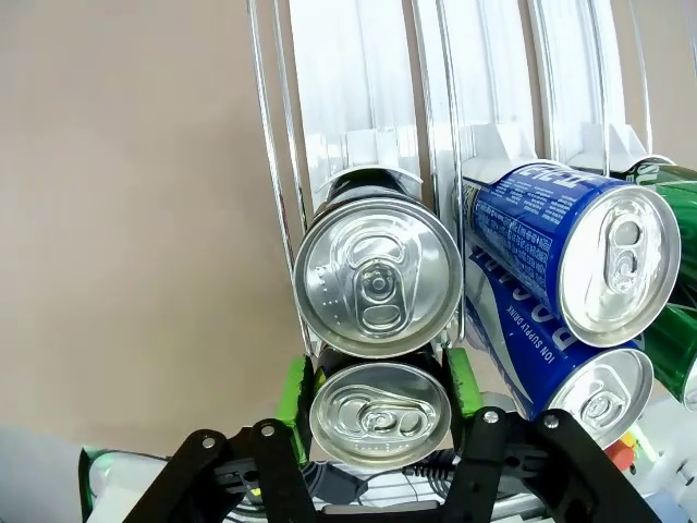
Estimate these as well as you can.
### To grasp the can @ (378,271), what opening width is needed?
~0.051 meters.

